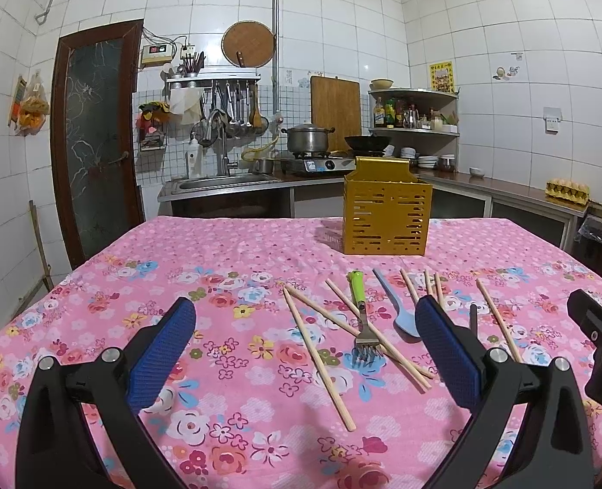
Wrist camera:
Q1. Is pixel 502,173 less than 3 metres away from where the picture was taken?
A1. yep

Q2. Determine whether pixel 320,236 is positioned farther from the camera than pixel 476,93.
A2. nope

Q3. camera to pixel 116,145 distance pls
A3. 1.29 metres

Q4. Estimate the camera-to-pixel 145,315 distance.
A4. 0.28 metres

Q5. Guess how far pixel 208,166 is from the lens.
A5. 1.57 metres

